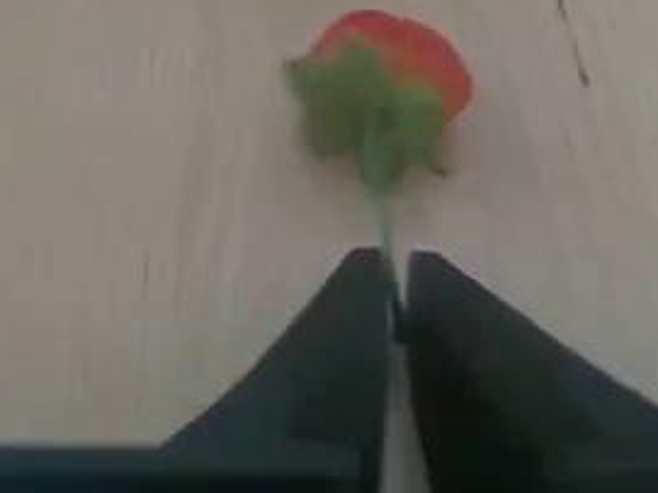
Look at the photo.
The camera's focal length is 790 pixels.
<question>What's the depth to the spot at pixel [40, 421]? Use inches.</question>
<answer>approximately 4.2 in</answer>
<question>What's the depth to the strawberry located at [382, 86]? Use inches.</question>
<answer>approximately 4.7 in</answer>
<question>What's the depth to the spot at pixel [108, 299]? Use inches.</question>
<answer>approximately 4.5 in</answer>
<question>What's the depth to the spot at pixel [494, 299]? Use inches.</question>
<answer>approximately 3.6 in</answer>
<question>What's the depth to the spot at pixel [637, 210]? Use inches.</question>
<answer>approximately 4.7 in</answer>
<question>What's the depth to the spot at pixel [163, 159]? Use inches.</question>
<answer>approximately 4.9 in</answer>
